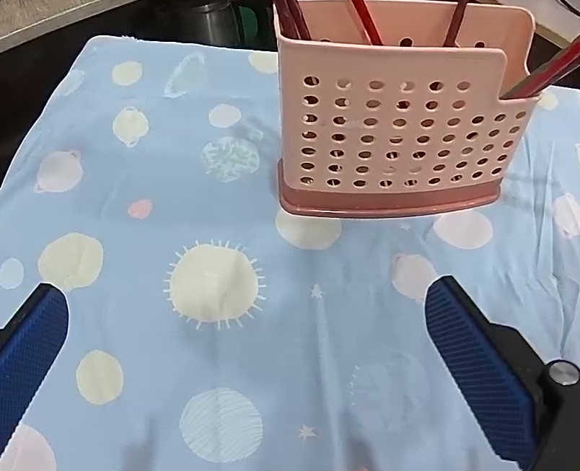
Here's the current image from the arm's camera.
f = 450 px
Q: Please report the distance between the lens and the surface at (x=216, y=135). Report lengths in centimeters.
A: Approximately 38.7 centimetres.
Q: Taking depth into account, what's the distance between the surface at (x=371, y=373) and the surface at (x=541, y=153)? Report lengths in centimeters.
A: The distance is about 26.8 centimetres.
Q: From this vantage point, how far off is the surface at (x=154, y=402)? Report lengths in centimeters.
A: I'd say 25.1 centimetres.
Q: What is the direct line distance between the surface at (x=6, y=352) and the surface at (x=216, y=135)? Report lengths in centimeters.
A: About 33.3 centimetres.
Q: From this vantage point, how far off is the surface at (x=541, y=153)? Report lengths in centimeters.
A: About 37.4 centimetres from the camera.
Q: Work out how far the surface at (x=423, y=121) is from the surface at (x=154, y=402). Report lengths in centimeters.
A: I'd say 24.5 centimetres.
